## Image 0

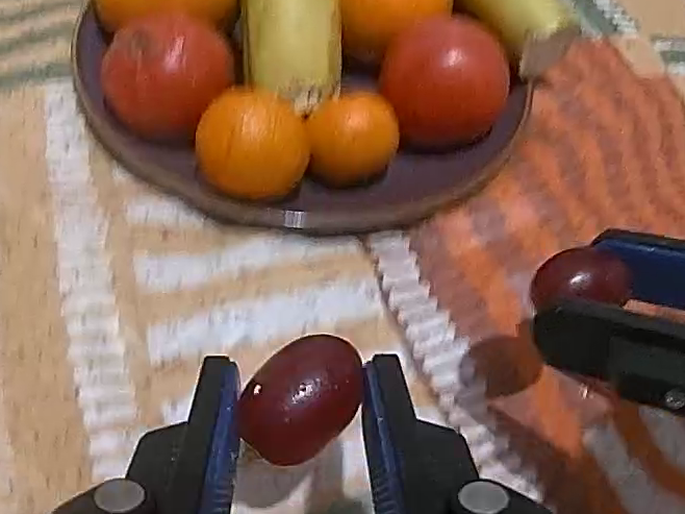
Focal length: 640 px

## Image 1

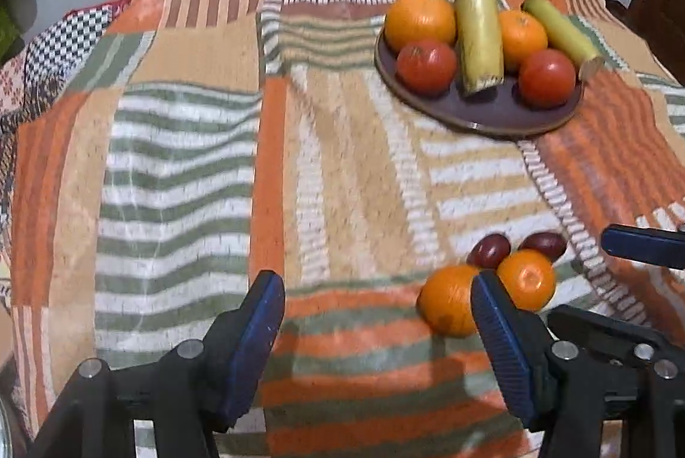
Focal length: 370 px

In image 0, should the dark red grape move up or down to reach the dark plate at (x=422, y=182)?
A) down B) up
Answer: B)
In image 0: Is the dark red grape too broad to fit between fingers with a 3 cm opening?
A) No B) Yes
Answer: A)
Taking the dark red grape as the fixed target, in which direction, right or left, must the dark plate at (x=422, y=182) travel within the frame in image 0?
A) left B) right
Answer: A)
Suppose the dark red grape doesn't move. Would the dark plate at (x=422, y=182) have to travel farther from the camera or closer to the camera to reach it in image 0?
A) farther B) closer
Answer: B)
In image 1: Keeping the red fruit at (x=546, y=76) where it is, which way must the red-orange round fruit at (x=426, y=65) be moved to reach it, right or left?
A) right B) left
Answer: A)
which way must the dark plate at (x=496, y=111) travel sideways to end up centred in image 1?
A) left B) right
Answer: A)
